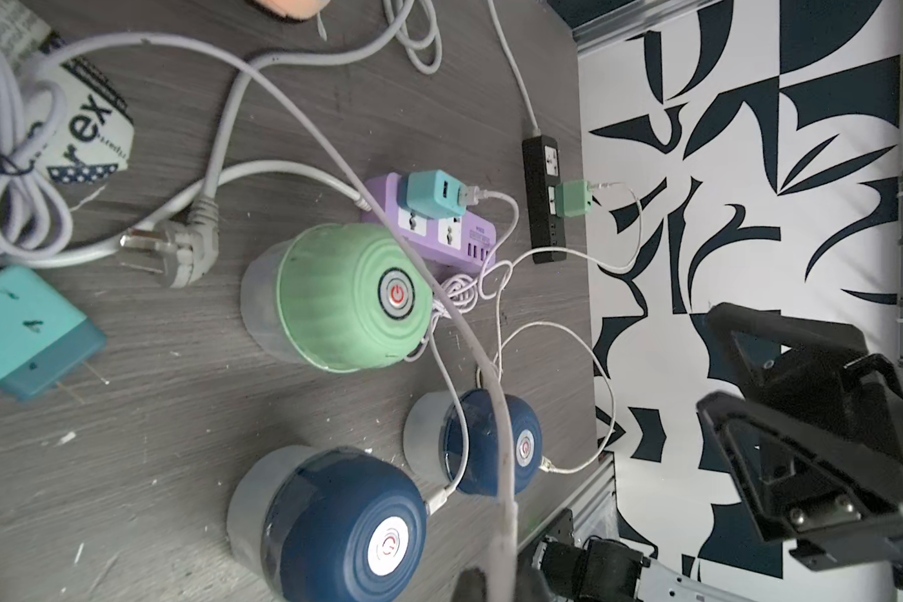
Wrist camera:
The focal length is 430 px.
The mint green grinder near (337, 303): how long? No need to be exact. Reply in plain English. The longest visible dimension of the mint green grinder near (337, 303) is 12 centimeters.
